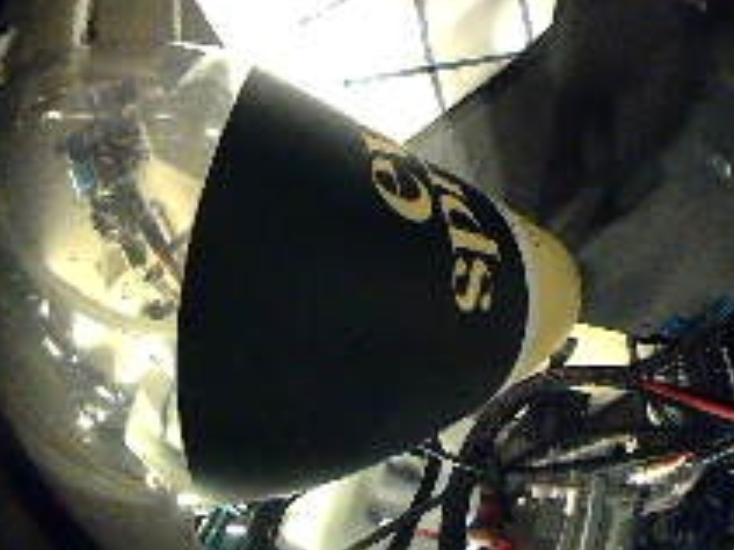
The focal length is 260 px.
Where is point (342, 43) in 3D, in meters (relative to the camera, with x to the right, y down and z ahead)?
(-0.025, -0.140, 0.124)

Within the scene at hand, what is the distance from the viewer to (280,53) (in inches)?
6.58

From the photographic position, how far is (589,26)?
6.8 centimetres

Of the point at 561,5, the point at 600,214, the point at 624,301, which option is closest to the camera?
the point at 561,5

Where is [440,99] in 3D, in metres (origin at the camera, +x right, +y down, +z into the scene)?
(0.039, -0.101, 0.124)

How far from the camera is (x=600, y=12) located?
0.06 meters

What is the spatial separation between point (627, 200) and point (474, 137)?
0.14m

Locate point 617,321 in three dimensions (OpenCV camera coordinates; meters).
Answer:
(0.267, 0.072, 0.207)

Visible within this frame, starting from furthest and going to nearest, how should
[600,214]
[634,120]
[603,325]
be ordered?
[603,325]
[600,214]
[634,120]

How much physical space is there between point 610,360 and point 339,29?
230.3 cm

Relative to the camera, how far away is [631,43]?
58mm

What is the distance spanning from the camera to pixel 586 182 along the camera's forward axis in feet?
0.46

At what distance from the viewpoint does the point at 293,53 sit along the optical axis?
0.16 m

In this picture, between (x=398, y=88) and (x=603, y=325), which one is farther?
(x=603, y=325)

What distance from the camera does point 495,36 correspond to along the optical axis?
0.08 metres

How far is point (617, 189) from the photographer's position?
0.13 m

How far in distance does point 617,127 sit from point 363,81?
6.99 inches

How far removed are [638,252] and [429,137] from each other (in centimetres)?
21.4

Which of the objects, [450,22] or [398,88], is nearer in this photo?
[450,22]

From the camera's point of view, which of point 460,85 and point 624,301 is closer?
point 460,85

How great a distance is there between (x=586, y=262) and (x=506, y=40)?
202mm

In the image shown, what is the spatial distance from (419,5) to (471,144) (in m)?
0.11

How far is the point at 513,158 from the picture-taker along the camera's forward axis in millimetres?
159
